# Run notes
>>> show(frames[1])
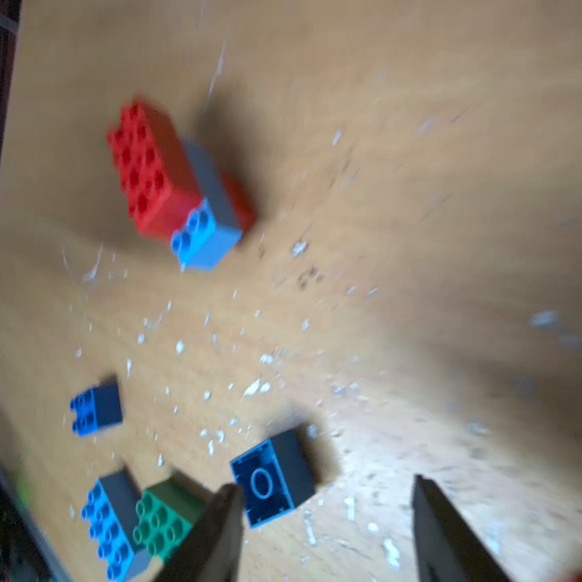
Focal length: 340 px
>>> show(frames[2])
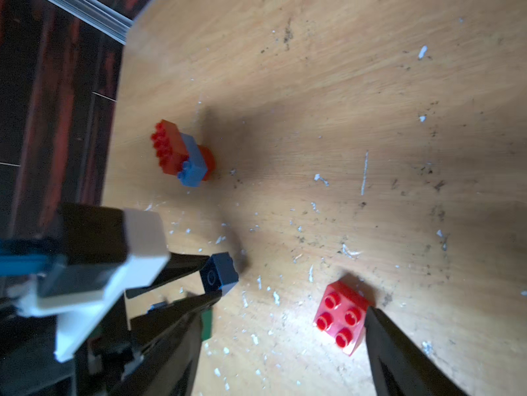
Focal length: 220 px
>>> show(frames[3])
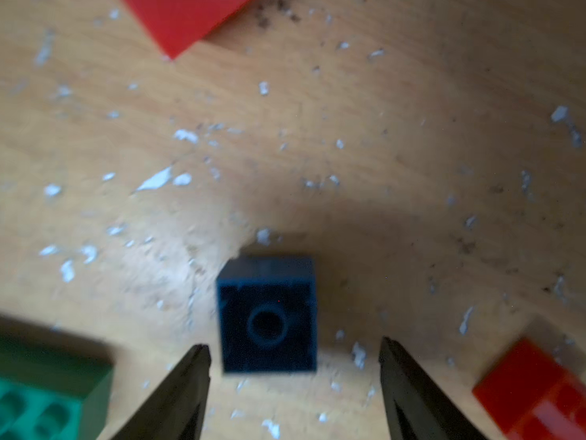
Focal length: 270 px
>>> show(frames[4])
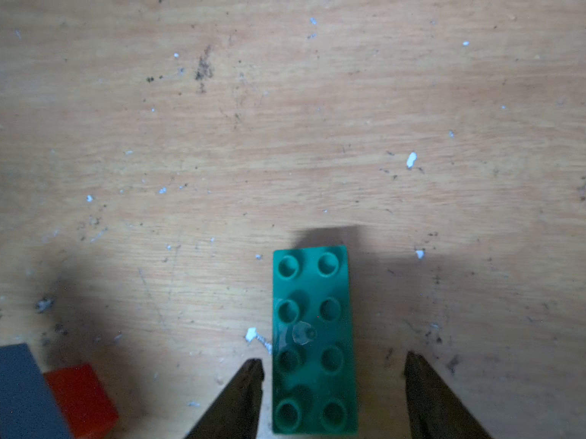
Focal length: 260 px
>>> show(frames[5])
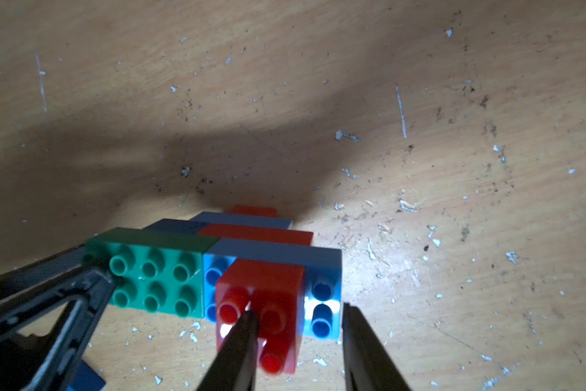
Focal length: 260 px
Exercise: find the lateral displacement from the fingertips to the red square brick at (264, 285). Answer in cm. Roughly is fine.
left: 1 centimetre
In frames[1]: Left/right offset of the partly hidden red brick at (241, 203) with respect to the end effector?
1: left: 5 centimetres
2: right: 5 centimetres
1: left: 5 centimetres
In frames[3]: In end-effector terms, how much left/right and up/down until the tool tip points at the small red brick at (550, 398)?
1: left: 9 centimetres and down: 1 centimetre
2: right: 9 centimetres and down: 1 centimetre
2: right: 9 centimetres and down: 1 centimetre
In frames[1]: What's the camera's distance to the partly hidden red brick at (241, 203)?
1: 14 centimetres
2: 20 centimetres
2: 20 centimetres
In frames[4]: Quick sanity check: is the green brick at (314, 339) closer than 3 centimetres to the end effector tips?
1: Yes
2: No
1: Yes
